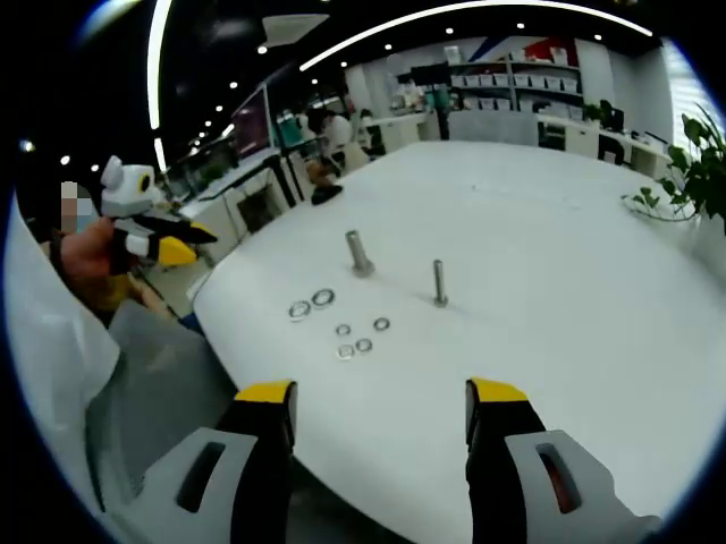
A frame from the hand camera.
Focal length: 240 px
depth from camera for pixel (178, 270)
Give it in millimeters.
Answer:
2962
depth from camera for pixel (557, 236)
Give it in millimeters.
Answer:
309
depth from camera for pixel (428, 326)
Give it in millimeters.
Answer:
257
